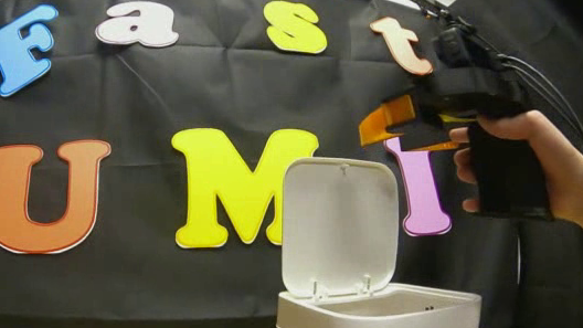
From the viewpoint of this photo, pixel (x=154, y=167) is 72.3 centimetres away.
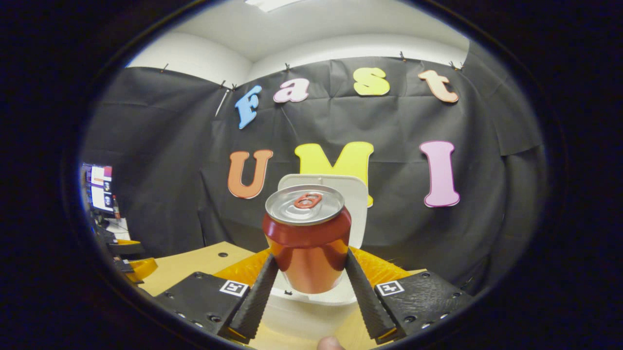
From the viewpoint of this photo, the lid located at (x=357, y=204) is 28.2 centimetres away.
